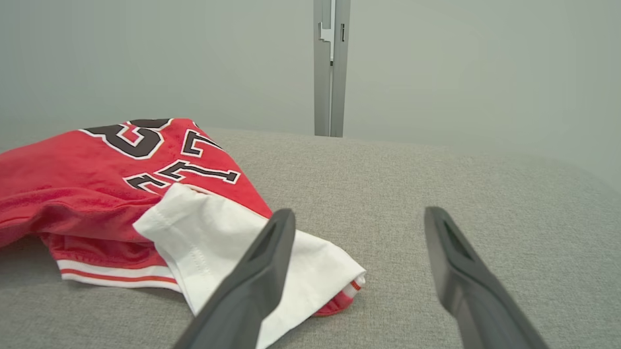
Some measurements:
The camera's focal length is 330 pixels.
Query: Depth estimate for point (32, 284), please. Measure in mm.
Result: 251 mm
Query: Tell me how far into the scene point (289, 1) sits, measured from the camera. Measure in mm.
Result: 688 mm
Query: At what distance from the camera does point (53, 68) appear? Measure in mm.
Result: 840 mm
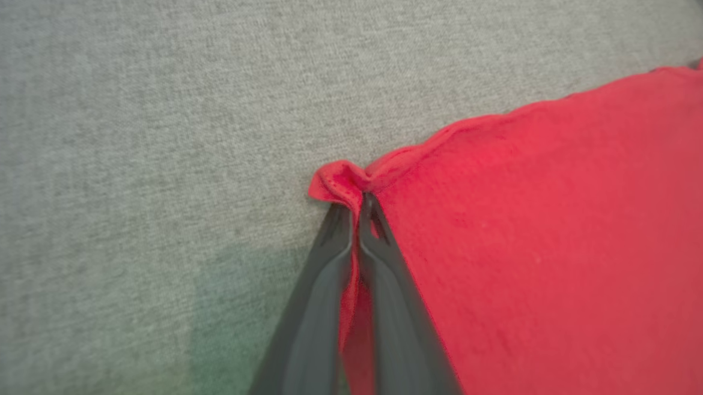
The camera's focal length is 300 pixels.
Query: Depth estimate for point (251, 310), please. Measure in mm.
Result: 78 mm
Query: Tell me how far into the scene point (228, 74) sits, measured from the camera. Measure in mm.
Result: 92 mm
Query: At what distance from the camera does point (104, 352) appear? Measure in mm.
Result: 69 mm
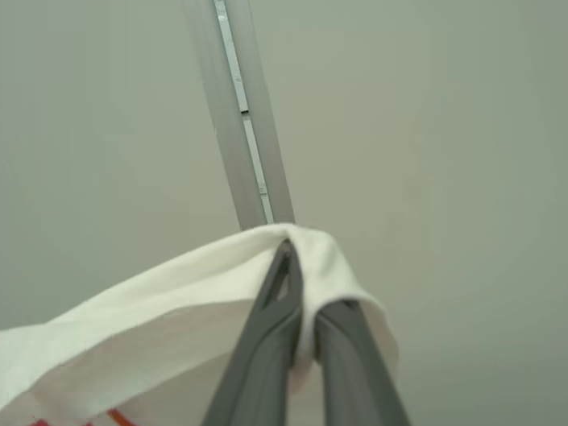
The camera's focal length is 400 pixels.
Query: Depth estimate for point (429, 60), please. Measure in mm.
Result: 391 mm
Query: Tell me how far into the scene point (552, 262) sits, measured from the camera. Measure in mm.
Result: 418 mm
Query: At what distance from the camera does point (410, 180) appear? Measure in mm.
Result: 421 mm
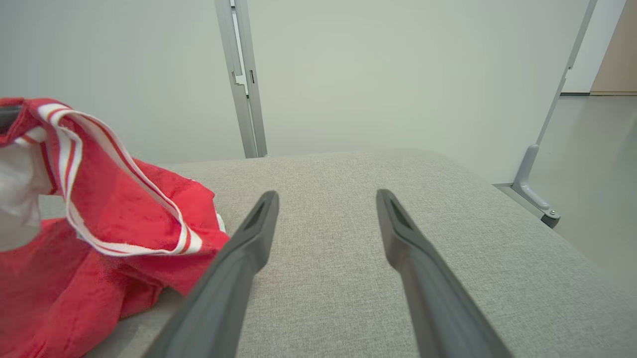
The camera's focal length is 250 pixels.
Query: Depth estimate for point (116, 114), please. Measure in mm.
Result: 677 mm
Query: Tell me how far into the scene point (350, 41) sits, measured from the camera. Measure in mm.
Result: 662 mm
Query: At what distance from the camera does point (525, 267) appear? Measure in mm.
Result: 256 mm
